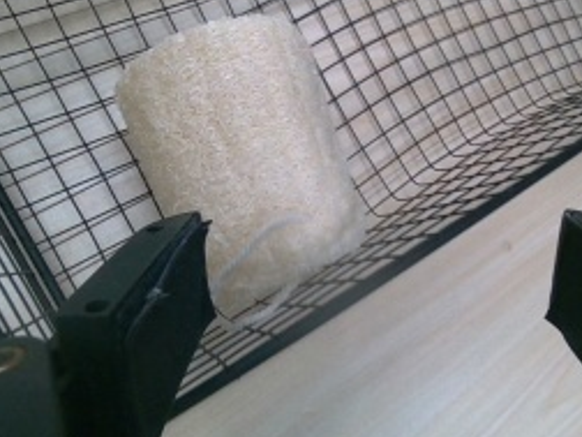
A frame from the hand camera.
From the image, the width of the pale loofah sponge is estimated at 6 centimeters.
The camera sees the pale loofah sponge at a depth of 14 centimeters.
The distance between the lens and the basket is 26 centimeters.
